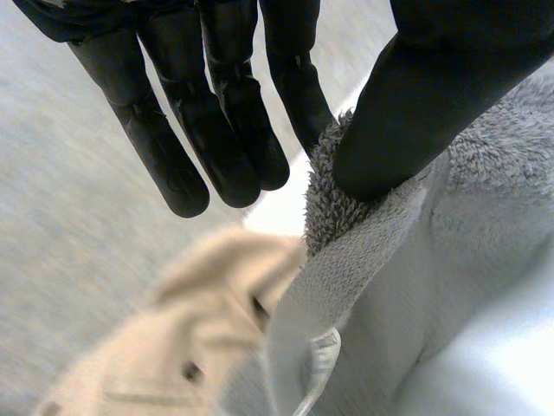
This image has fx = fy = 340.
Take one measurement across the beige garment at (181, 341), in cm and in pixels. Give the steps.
Actual span ≈ 10.6 cm
Opposite edges: (146, 307), (222, 380)
Span in the image = √((222 − 146)² + (380 − 307)²) = 105 px
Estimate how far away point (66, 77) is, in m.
0.597
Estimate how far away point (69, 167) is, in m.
0.611
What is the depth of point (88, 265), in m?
0.636
